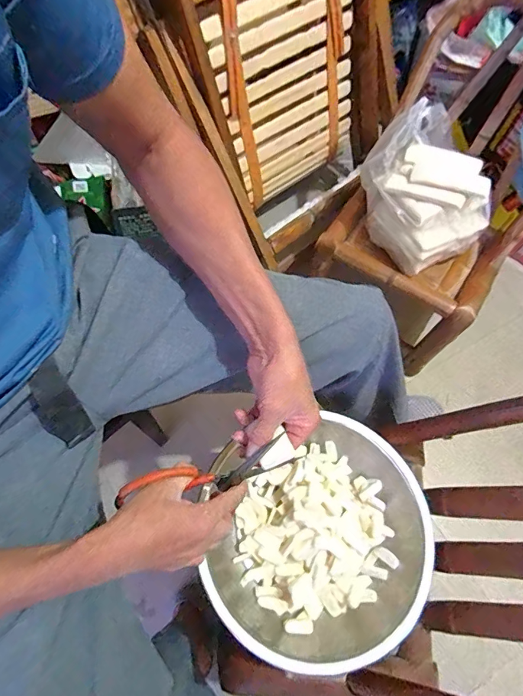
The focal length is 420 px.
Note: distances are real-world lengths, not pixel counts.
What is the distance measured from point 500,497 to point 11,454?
60.6 centimetres

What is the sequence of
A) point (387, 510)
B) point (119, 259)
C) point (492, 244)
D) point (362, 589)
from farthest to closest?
point (492, 244) > point (387, 510) > point (362, 589) > point (119, 259)

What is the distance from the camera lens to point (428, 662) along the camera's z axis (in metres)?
0.584

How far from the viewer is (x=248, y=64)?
0.918m

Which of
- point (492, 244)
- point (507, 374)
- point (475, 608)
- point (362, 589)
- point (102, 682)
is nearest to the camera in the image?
point (102, 682)

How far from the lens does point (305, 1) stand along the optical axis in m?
0.907

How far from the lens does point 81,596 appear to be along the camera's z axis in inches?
15.66

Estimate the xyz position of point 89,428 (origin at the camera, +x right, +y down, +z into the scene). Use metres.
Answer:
(-0.185, 0.086, 0.440)

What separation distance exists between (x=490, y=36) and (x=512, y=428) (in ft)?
2.875

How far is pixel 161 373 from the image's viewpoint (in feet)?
1.629

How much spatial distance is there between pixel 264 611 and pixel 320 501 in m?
0.174

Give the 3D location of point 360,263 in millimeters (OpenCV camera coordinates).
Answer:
(210, -177, 920)

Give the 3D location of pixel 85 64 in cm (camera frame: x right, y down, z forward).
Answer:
(-12.7, -20.3, 31.3)

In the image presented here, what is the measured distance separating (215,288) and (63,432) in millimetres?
222

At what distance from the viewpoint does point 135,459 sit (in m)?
0.939

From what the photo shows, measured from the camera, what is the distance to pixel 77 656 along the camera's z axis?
1.194 ft

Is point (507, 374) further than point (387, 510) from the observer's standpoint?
Yes

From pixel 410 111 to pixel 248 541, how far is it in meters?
0.809

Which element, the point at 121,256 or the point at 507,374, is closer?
the point at 121,256

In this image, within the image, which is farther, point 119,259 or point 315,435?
point 315,435

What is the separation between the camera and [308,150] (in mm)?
1153

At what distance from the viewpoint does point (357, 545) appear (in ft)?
1.997

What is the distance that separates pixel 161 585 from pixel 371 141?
1.187m
